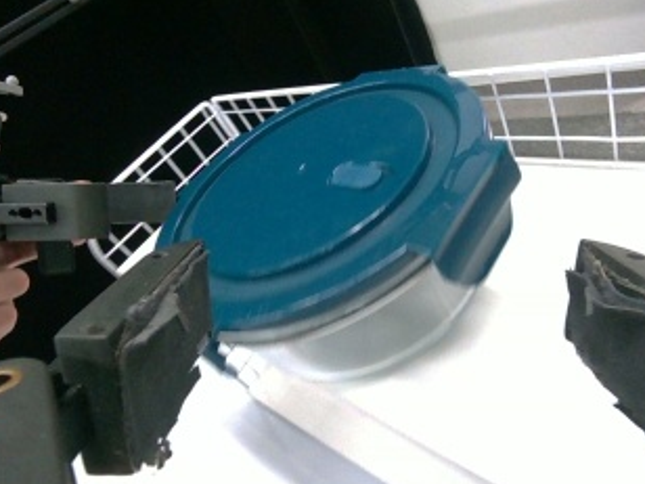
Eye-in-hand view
Along the camera's viewing axis, point <543, 405> is 0.328 metres out.
Along the camera's viewing axis, point <197, 327> is 0.094 metres out.
Along the camera's viewing axis, point <135, 455> is 0.071 metres out.
Along the camera's viewing axis, point <189, 55> is 1.130 metres out.
Along the camera's viewing axis, point <97, 386> is 0.068 metres out.
